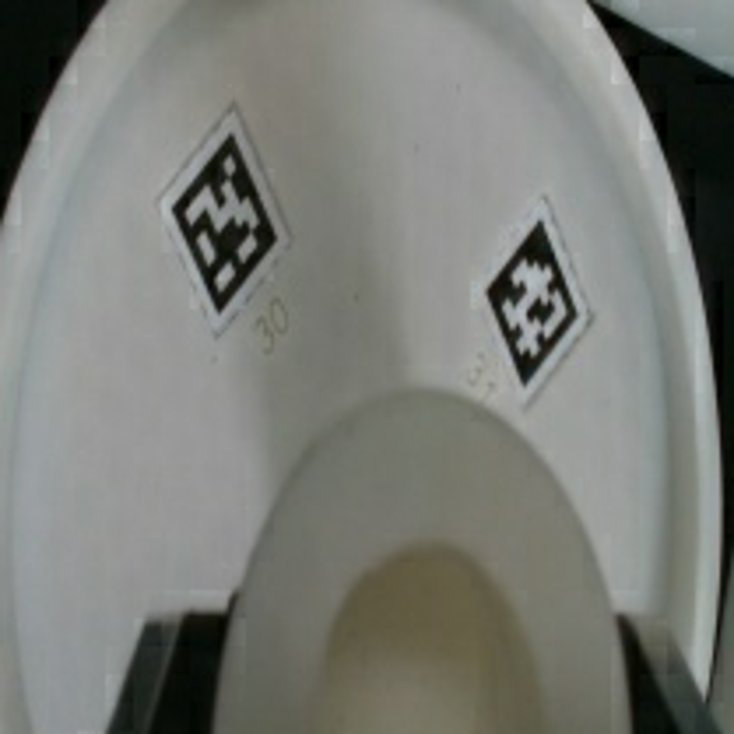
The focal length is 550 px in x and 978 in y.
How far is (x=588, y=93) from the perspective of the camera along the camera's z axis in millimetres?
155

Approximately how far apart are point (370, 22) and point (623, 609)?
123mm

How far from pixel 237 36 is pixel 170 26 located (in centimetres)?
1.7

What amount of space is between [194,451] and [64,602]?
40mm

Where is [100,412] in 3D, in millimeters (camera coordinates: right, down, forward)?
(-71, 7, 148)

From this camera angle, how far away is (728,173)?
0.17 meters

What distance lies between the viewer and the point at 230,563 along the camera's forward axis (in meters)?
0.15

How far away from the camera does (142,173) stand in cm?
14.6

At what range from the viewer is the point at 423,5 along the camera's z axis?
15.3cm

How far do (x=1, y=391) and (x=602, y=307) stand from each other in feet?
0.53

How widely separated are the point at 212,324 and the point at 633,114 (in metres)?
0.12

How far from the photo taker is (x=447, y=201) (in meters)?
0.16

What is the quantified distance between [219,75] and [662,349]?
133 mm

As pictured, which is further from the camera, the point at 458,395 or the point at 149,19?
the point at 458,395

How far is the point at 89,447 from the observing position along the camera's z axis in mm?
148

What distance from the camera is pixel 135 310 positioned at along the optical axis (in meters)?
0.15

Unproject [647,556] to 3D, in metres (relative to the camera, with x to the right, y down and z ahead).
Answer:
(0.085, 0.032, 0.169)

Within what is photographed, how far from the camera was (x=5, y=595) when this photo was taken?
0.14 m

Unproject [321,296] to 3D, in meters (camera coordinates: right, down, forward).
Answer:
(-0.013, -0.011, 0.154)
